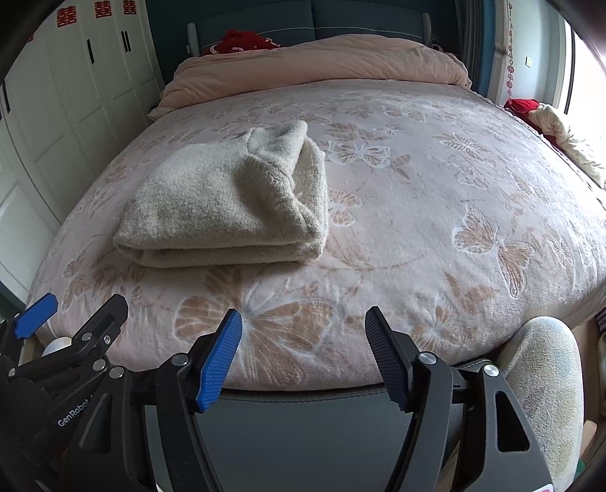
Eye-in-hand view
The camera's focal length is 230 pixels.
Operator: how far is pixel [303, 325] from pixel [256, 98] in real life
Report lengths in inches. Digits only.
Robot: 32.0
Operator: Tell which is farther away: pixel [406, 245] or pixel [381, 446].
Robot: pixel [406, 245]
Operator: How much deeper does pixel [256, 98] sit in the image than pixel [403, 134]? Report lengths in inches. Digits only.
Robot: 11.1
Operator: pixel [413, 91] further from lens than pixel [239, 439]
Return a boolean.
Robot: True
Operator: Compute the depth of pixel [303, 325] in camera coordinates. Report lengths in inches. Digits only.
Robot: 7.5
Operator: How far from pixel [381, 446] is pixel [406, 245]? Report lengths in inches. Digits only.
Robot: 7.5
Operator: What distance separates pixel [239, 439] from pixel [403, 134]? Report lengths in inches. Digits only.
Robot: 21.7
